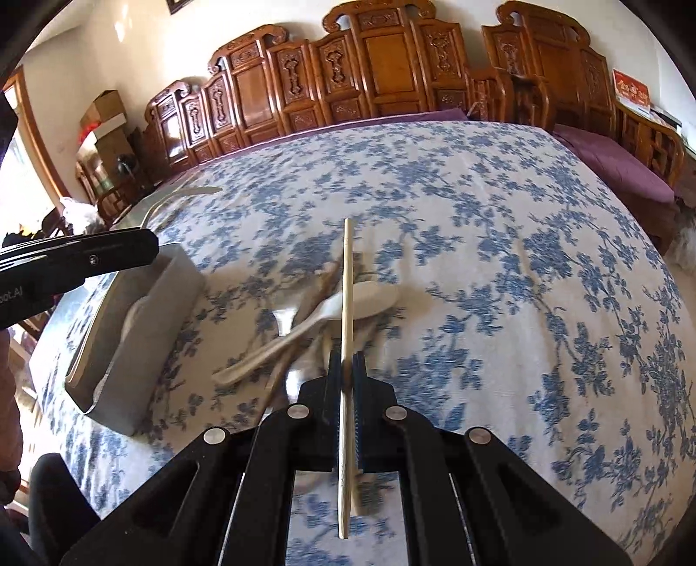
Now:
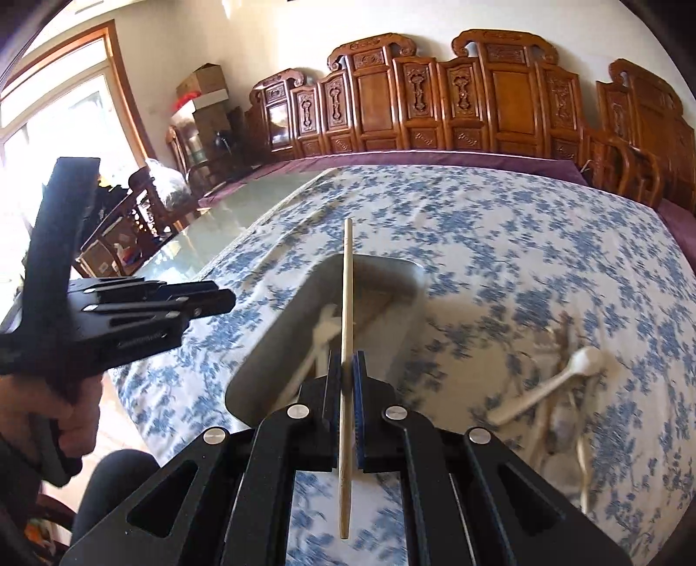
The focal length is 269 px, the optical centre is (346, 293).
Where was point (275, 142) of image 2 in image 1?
[172, 155]
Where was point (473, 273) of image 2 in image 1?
[258, 236]
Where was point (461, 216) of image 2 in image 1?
[277, 184]
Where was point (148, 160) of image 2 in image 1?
[63, 199]
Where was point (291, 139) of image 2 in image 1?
[185, 150]
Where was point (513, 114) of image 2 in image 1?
[390, 75]
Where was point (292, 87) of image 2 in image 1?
[179, 98]
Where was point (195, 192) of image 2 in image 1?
[106, 221]
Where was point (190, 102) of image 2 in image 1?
[91, 134]
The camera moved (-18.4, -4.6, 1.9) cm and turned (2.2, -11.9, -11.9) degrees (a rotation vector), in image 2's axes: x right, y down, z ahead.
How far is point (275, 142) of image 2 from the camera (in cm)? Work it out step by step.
In image 1: (172, 155)
Lens distortion: too large to triangulate
Estimated depth ~ 160.1 cm
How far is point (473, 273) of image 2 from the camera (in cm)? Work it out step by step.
In image 1: (258, 236)
Lens distortion: too large to triangulate
Estimated depth ~ 30.9 cm
